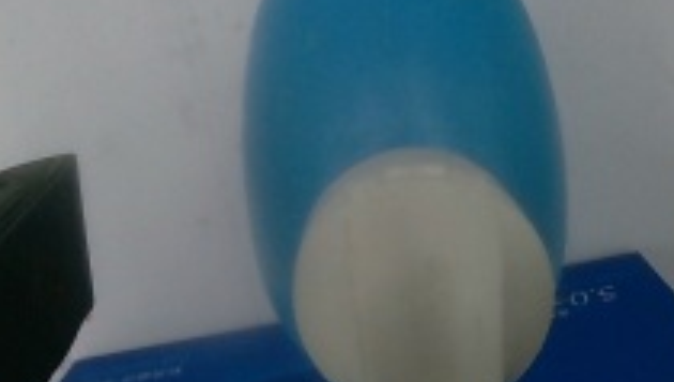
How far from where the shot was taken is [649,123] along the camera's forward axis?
270mm

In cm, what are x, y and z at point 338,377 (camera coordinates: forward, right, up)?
(9.0, 0.0, -2.3)

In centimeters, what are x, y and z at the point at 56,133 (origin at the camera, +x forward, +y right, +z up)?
(27.4, -11.3, 2.3)

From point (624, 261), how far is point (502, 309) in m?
0.22

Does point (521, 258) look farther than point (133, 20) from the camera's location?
No

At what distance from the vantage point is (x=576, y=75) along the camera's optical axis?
0.868 ft

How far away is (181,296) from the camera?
298 mm

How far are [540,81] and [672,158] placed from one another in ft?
0.20

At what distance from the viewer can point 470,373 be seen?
8.0 cm

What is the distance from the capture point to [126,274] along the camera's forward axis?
0.966 feet

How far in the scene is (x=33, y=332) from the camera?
8.2cm

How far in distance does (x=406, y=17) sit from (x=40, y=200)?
55mm

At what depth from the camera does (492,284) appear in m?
0.08

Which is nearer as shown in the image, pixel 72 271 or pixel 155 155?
pixel 72 271

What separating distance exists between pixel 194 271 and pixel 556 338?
0.14 m

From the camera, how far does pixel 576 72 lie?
264mm

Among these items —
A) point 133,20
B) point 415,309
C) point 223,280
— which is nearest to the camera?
point 415,309

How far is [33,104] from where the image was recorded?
0.27 m

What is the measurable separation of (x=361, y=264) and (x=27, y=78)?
228 mm

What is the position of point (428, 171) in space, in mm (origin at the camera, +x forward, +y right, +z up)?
(85, 11, 2)

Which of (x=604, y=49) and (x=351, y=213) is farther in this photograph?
(x=604, y=49)

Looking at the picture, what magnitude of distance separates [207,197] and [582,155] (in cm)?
15.0

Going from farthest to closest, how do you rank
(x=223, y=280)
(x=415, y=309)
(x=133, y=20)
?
(x=223, y=280) → (x=133, y=20) → (x=415, y=309)
